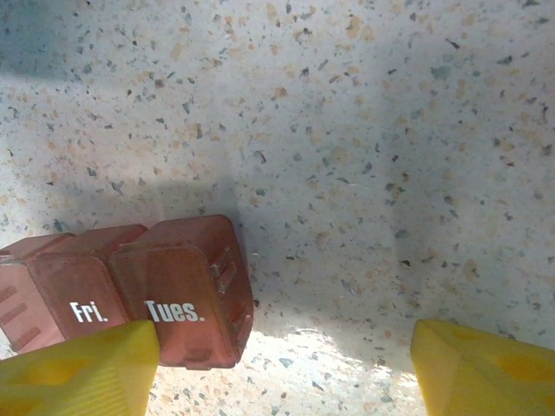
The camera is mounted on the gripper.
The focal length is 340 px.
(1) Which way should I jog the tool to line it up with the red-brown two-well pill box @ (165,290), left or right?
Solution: left
